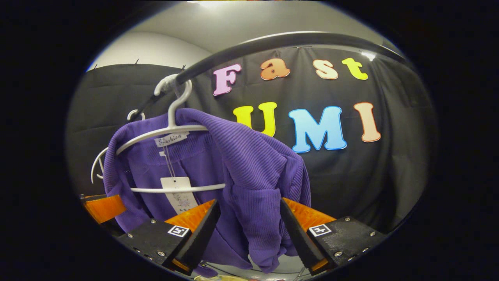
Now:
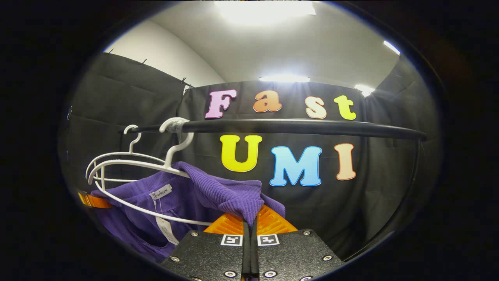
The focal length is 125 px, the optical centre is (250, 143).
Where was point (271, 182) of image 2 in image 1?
[294, 149]
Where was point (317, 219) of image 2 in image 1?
[346, 186]
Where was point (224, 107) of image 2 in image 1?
[231, 81]
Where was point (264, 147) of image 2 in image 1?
[280, 112]
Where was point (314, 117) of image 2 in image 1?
[326, 78]
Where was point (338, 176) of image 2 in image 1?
[363, 137]
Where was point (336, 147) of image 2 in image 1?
[355, 106]
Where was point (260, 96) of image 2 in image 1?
[266, 65]
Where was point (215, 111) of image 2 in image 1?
[222, 87]
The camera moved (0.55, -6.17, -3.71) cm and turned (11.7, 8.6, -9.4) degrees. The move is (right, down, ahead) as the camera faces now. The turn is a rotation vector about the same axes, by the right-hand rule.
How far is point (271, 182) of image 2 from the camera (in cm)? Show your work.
Match in image 1: (294, 149)
Lens distortion: too large to triangulate
Depth ≈ 79.3 cm
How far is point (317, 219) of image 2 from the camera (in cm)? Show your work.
Match in image 1: (346, 186)
Lens distortion: too large to triangulate
Depth ≈ 62.7 cm
